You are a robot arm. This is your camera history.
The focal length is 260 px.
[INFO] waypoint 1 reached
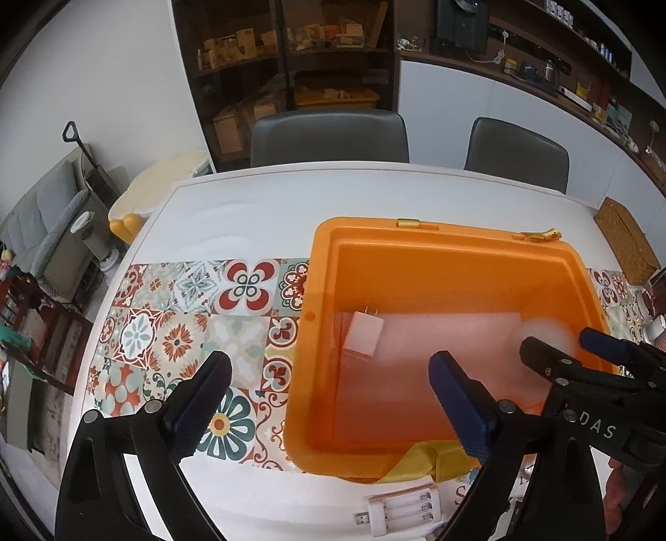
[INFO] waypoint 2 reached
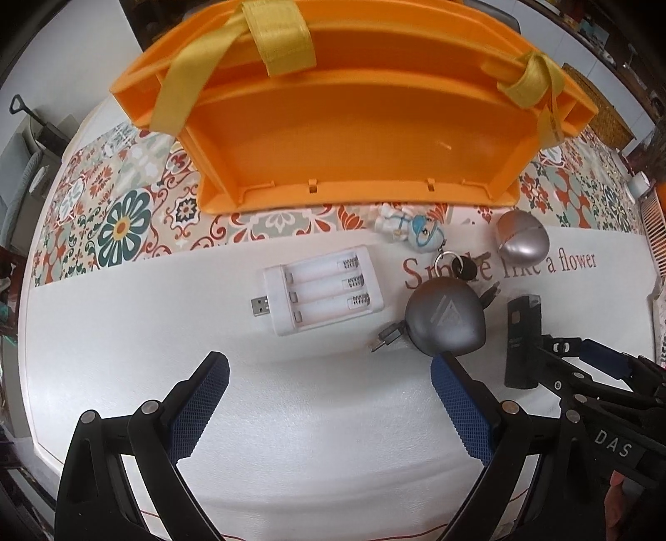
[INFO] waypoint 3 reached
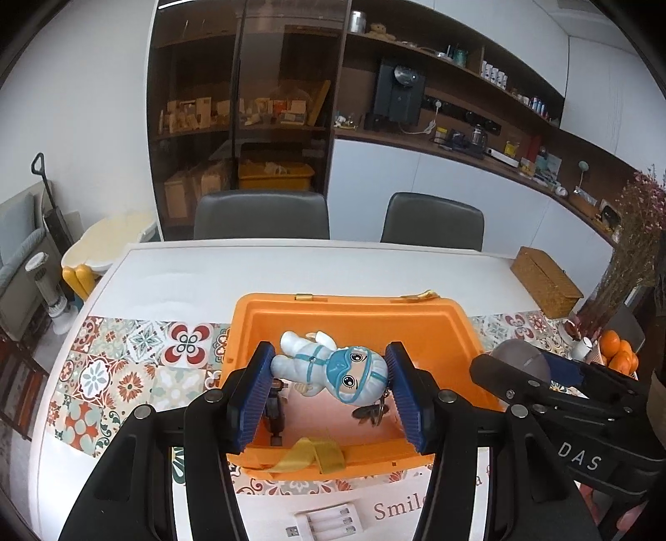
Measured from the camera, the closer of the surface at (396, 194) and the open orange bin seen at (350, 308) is the open orange bin seen at (350, 308).
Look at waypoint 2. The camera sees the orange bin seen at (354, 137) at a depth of 142 mm.
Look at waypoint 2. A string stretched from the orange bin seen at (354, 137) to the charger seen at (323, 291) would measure 105 mm.
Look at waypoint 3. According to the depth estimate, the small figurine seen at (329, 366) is 106 mm from the camera.
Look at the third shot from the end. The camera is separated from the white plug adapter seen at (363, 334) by 274 mm.
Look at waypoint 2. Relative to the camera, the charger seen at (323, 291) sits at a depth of 177 mm.
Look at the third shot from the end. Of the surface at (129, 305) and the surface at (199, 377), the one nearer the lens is the surface at (199, 377).
